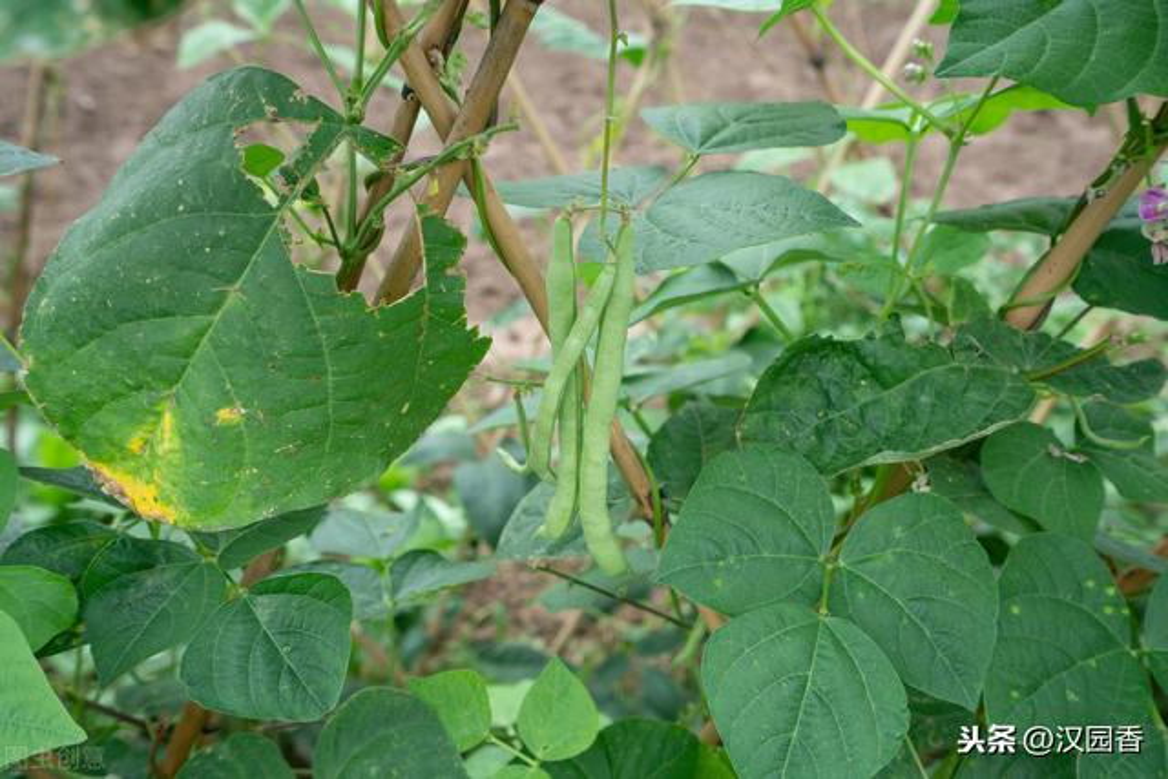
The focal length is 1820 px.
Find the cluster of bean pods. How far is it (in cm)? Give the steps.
Location: (568, 393)
Edge pixels: (568, 221), (597, 564)
Apparent size = √((597 - 568)² + (564 - 221)²) = 344 px
Actual size ≈ 12.3 cm
Depth = focal length × actual size / apparent size = 1820 × 12.3 / 344 = 65.1 cm
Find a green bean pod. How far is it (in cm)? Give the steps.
Location: (604, 411)
Edge pixels: (597, 564), (626, 225)
Apparent size = √((626 - 597)² + (564 - 225)²) = 340 px
Actual size ≈ 12.2 cm
Depth = focal length × actual size / apparent size = 1820 × 12.2 / 340 = 65.3 cm
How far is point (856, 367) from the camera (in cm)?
71.4
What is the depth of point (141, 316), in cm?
61.1
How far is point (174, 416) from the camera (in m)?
0.612
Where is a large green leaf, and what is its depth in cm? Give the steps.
Location: (234, 327)
Edge pixels: (117, 174), (354, 488)
Apparent size = √((354 - 117)² + (488 - 174)²) = 393 px
Actual size ≈ 13.4 cm
Depth = focal length × actual size / apparent size = 1820 × 13.4 / 393 = 62.1 cm
